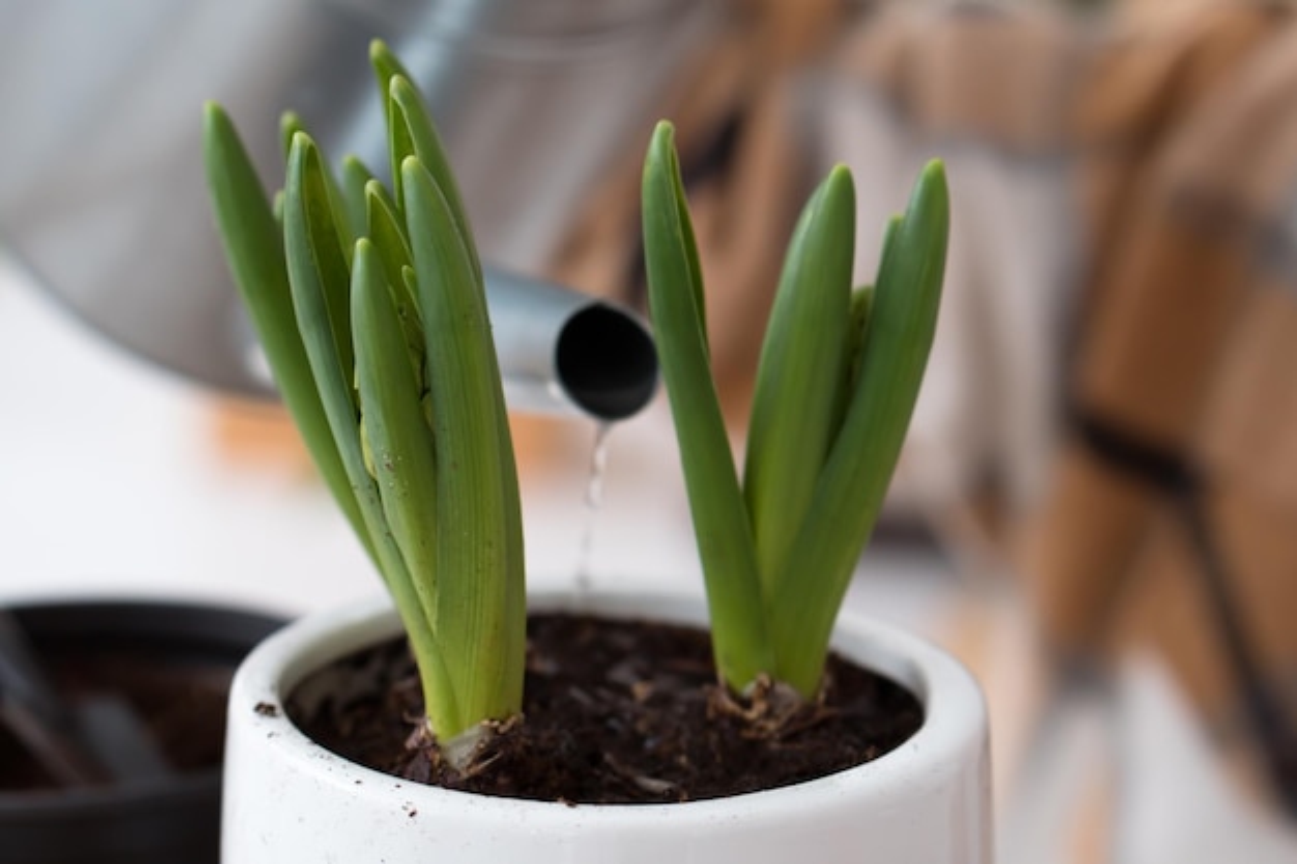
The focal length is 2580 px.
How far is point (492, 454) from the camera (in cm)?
40.2
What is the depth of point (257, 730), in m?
0.41
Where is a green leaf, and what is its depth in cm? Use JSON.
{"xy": [467, 465], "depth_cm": 40.2}
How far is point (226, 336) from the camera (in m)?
0.58
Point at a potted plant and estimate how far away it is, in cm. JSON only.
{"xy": [454, 554], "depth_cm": 41.0}
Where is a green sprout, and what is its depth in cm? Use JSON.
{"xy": [390, 384], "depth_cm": 39.7}
